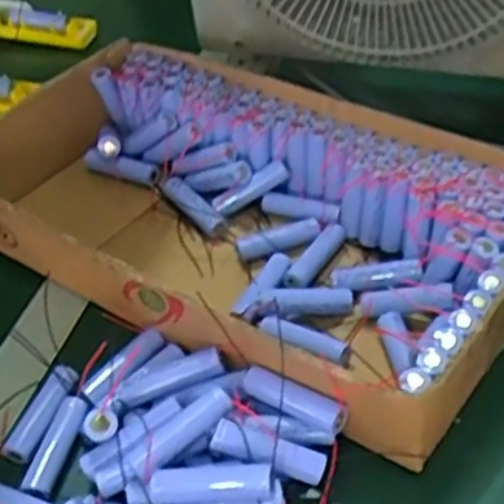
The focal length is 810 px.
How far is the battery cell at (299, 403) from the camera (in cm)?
47.7
